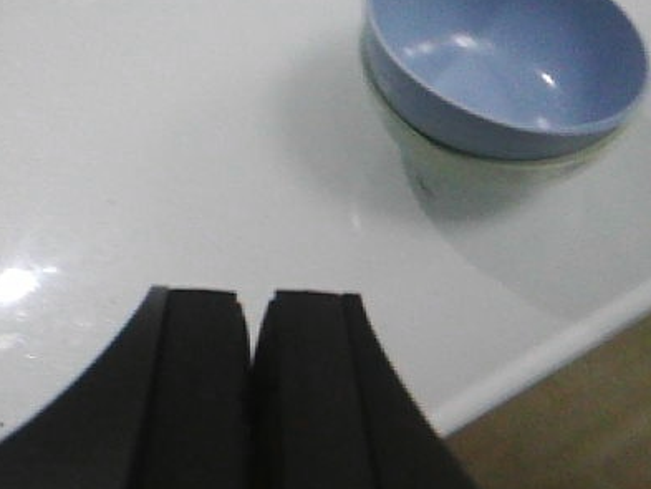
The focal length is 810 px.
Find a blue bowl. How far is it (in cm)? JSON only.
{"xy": [492, 45], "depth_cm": 43.7}
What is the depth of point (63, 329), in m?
0.385
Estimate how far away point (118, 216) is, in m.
0.418
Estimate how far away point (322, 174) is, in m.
0.426
